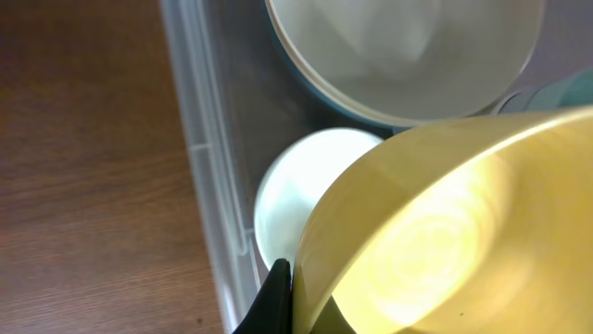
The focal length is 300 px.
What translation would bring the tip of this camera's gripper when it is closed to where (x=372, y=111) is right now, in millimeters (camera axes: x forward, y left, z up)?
(105, -51, 71)

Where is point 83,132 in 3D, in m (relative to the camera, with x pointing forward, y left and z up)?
(0.225, 0.161, 0.027)

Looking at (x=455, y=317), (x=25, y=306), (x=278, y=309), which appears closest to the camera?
(x=278, y=309)

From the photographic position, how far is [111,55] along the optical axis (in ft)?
0.75

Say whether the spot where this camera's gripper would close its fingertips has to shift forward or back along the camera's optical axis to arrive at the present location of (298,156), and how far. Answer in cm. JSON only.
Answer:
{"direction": "forward", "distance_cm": 11.0}

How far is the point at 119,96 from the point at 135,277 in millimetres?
140

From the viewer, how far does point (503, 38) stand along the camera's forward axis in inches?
8.90

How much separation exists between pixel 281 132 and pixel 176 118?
0.278ft

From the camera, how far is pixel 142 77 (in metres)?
0.23

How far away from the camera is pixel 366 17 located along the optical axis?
240mm

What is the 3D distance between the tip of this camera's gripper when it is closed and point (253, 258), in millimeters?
164

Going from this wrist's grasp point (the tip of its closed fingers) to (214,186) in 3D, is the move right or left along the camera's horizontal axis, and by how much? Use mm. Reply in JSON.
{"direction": "left", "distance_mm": 66}

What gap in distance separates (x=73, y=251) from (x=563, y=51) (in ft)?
1.66

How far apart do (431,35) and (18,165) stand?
0.33m

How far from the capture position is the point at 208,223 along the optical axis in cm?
24.3

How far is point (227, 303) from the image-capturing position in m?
0.24

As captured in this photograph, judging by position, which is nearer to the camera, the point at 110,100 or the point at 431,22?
the point at 110,100

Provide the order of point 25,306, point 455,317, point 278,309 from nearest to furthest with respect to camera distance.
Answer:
1. point 278,309
2. point 455,317
3. point 25,306

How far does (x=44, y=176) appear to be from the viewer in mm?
219

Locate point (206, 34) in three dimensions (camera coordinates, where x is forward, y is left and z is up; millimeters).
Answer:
(244, 74, 109)

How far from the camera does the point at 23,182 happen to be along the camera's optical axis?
21.6 cm

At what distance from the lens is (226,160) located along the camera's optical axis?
24.7 centimetres

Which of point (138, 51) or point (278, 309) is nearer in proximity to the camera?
point (278, 309)

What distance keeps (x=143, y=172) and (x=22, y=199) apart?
0.08 metres

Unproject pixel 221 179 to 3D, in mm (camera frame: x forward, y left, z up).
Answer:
(246, 62, -9)

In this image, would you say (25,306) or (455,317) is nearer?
(455,317)

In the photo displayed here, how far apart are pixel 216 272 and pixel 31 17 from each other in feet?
0.77
